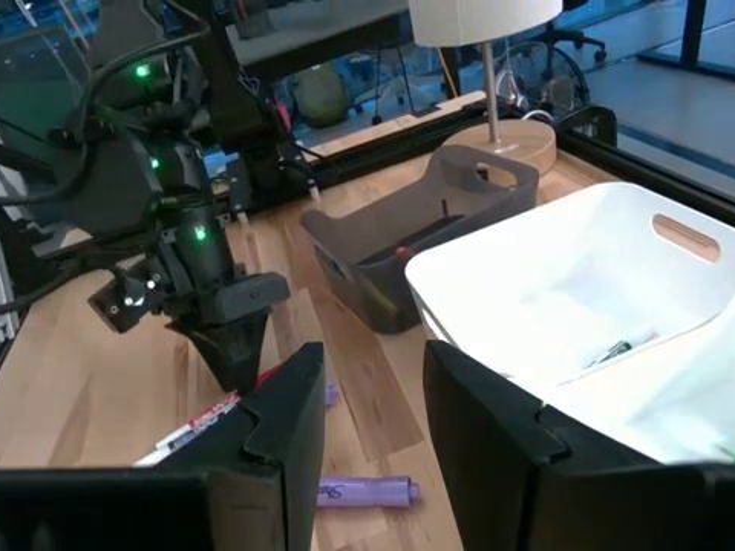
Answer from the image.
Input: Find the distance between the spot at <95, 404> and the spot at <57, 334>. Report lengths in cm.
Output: Somewhere around 16.9 cm.
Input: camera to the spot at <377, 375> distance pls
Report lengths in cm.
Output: About 40.1 cm.
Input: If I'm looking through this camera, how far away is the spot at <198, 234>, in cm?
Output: It's 36.5 cm away.
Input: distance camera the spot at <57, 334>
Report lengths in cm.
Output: About 56.2 cm from the camera.
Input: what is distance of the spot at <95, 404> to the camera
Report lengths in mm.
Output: Approximately 446 mm.
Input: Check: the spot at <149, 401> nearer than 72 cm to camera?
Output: yep
